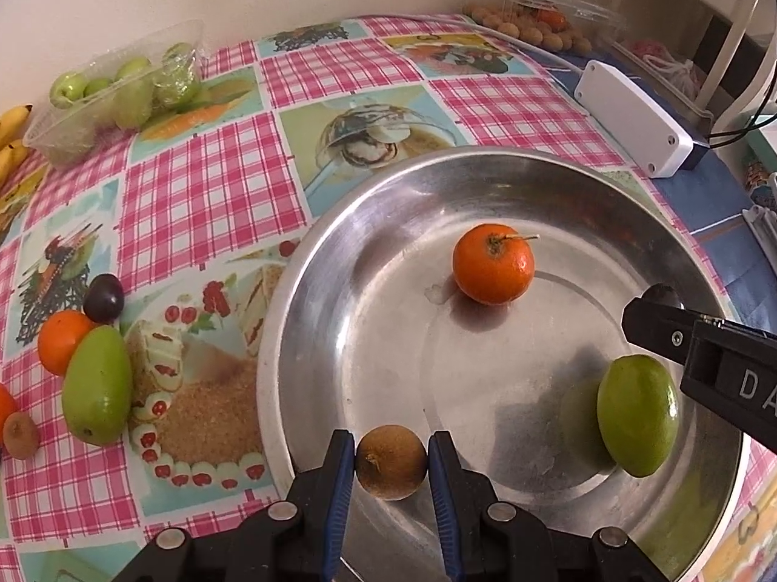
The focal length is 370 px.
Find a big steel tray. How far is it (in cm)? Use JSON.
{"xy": [319, 304], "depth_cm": 14.6}
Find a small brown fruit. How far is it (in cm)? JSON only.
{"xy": [391, 463], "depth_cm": 10.9}
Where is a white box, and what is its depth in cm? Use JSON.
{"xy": [631, 119], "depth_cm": 20.7}
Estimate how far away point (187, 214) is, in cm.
19.1
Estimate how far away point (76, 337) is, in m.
0.137
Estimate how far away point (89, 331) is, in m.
0.145
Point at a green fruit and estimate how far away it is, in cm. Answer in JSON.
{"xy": [637, 413], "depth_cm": 12.1}
